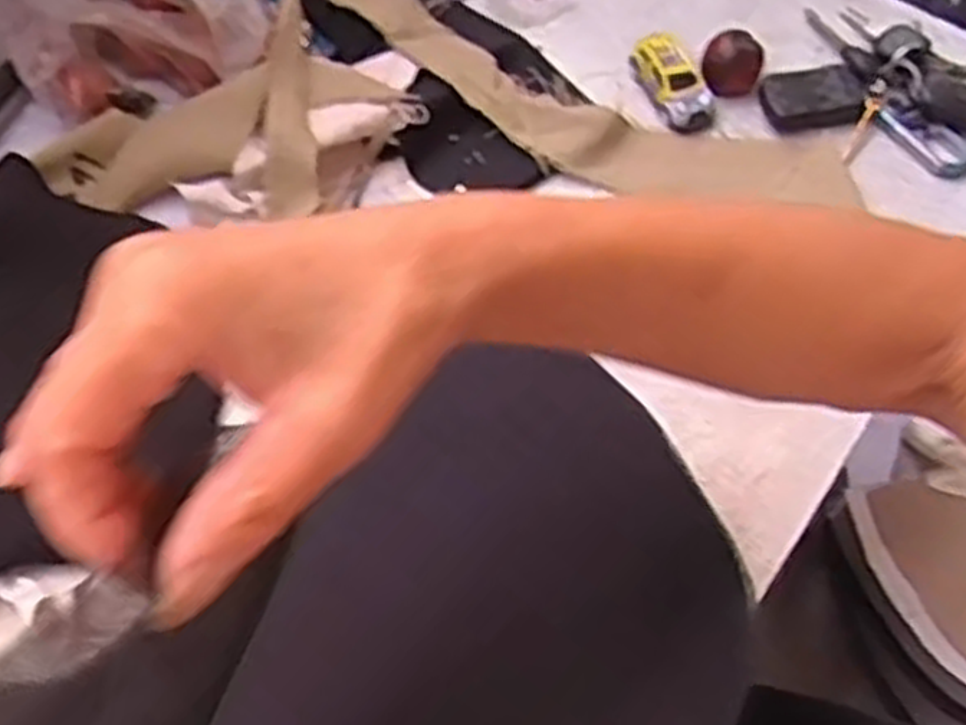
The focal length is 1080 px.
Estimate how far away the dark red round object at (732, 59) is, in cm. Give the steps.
Edge pixels: (731, 28), (731, 99)
Real size: about 4.1 cm
Size in the image = 99 - 28 = 71 px
Depth = focal length * real size / size in the image = 1080 * 4.1 / 71 = 62.4 cm
